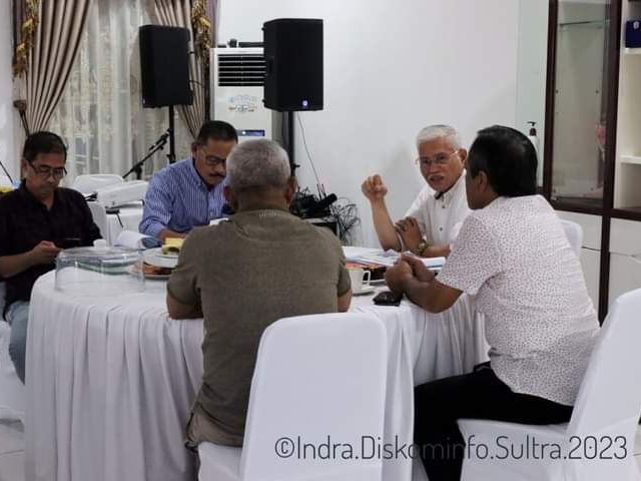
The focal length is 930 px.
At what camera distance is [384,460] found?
2653mm

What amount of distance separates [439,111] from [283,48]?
1.37 m

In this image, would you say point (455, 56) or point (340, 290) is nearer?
point (340, 290)

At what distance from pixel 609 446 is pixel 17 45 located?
19.1 ft

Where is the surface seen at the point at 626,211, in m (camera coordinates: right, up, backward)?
(1.27, 0.12, -3.89)

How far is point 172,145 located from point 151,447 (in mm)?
4979

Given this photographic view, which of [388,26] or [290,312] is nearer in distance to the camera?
[290,312]

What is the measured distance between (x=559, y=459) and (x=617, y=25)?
2.11m

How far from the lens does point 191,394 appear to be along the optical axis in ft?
8.66

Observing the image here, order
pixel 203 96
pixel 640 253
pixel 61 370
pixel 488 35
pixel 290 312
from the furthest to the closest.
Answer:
1. pixel 203 96
2. pixel 488 35
3. pixel 640 253
4. pixel 61 370
5. pixel 290 312

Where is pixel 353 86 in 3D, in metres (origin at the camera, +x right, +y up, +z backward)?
(0.24, 1.11, -6.75)

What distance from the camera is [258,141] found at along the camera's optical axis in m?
2.44

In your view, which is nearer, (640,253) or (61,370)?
(61,370)

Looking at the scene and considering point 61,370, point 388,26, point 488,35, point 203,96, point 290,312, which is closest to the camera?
point 290,312

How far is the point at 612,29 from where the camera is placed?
3.89 metres

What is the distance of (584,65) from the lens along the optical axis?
13.6 feet

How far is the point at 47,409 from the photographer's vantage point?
9.47ft

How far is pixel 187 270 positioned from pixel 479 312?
88 cm

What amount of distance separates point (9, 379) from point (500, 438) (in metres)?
1.98

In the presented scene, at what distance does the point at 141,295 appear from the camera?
2.84 m

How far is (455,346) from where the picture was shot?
2895 millimetres

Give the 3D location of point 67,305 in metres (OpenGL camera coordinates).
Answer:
(-0.76, -0.19, -2.77)

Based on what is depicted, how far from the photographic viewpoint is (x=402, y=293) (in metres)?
2.83
